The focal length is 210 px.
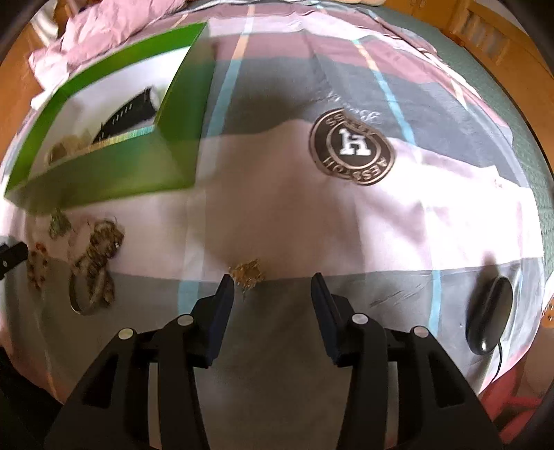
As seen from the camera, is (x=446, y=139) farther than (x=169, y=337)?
Yes

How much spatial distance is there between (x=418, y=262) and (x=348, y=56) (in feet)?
0.985

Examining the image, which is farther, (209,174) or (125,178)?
(209,174)

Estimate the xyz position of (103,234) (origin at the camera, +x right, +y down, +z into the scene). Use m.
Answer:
(-0.147, 0.008, 0.140)

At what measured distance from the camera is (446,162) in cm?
17.2

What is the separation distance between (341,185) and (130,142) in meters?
0.153

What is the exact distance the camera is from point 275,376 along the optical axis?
11.8cm

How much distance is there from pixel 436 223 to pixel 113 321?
291 millimetres

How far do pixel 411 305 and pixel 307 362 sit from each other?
8.9 cm

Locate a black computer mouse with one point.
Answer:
(488, 315)

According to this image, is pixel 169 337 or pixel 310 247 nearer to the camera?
pixel 169 337

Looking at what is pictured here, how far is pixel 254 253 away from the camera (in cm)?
14.5

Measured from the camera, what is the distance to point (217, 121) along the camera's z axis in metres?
0.183

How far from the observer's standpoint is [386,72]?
0.225m

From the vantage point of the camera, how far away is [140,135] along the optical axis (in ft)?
0.311

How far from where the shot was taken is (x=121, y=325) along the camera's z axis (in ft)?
0.409

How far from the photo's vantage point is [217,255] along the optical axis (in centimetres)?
14.4

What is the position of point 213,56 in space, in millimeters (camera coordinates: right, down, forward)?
(-78, -216, 202)
